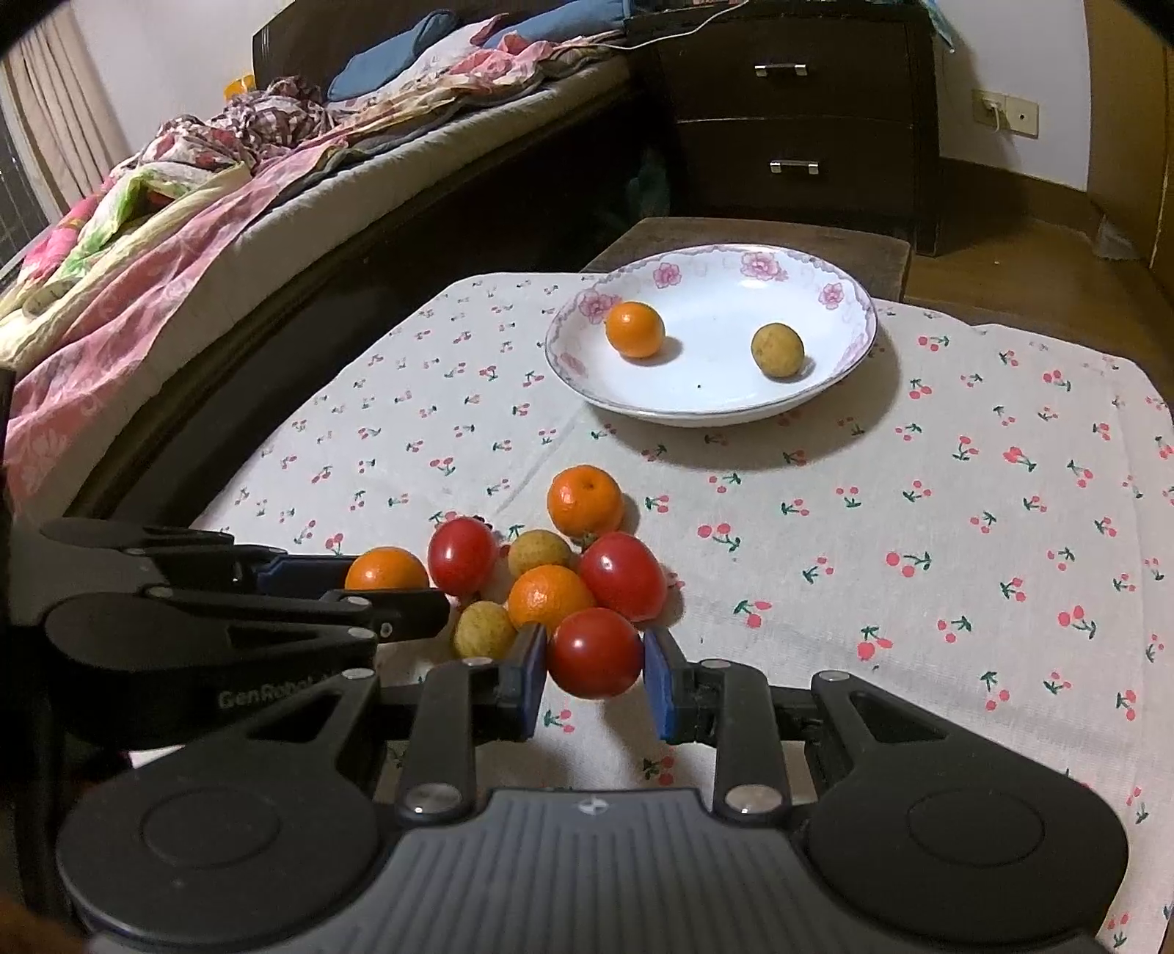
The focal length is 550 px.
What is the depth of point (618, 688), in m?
0.137
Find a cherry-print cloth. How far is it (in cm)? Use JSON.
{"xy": [955, 528], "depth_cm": 19.5}
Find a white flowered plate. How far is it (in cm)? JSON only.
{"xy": [715, 296], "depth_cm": 33.9}
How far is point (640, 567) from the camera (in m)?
0.201
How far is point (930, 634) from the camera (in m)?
0.171
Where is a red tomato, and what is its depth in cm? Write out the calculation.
Position in the image: (593, 650)
Opposite edges: (595, 607), (595, 698)
Apparent size = 698 - 607 = 91 px
Actual size ≈ 2.4 cm
Distance = focal length × actual size / apparent size = 550 × 2.4 / 91 = 14.5 cm
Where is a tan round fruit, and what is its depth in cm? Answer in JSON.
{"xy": [776, 349], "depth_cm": 25.9}
